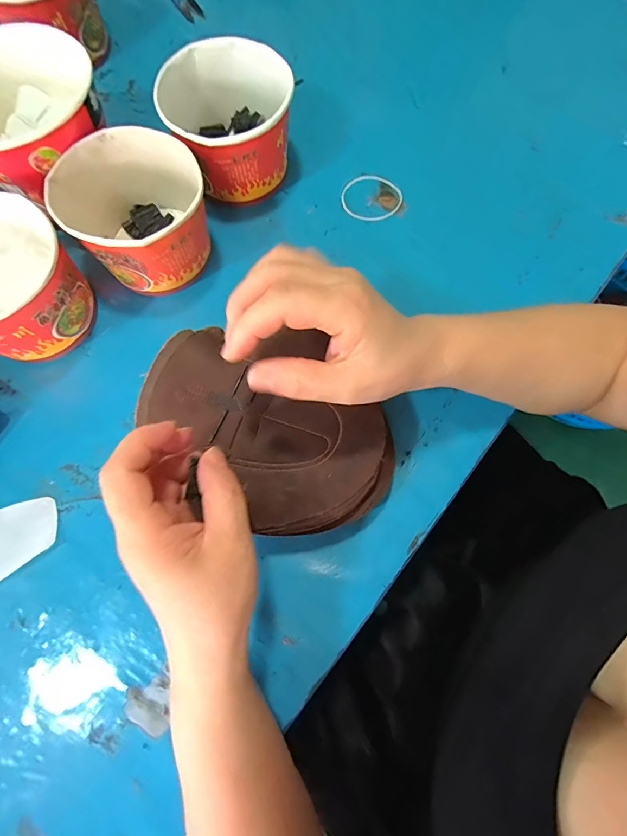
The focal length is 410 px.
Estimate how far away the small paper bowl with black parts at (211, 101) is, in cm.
39.3
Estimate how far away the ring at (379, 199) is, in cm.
42.3
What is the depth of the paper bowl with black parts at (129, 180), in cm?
36.5
